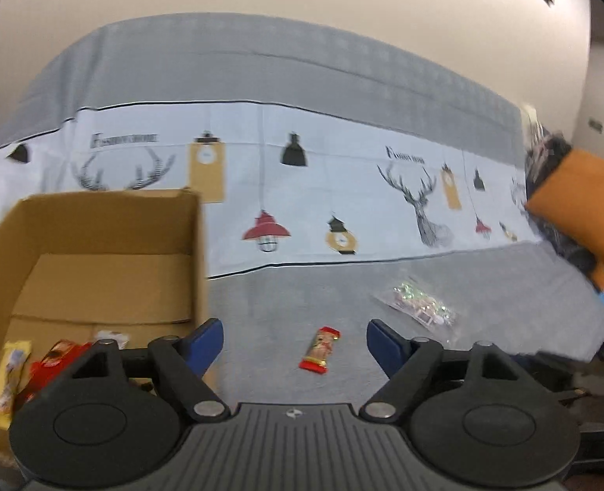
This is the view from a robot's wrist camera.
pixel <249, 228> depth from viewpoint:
481 millimeters
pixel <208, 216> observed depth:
456 millimeters
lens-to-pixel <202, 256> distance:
259 millimeters
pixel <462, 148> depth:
752 millimeters
